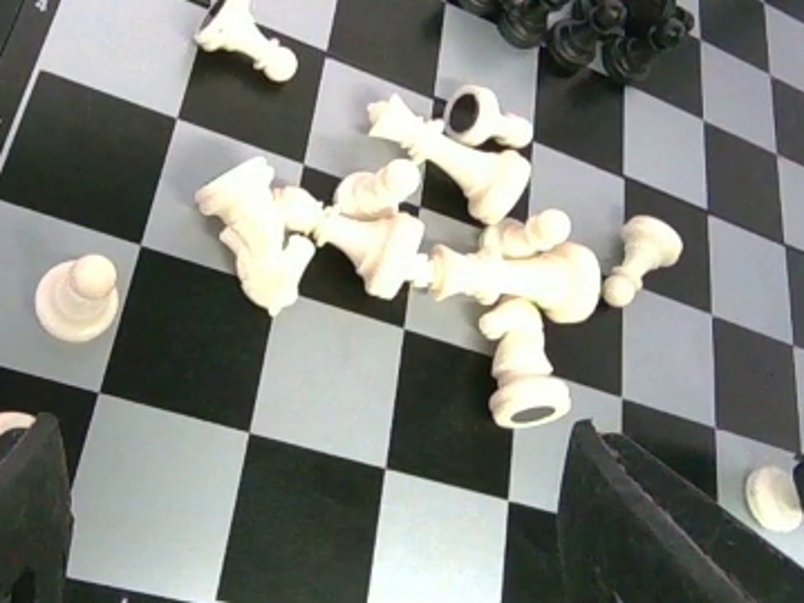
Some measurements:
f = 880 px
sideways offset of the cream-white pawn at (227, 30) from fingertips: 0.02m to the left.
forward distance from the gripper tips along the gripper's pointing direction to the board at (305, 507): 0.06m.
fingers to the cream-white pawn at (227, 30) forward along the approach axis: 0.12m.
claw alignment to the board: 0.00m to the left / 0.07m down.
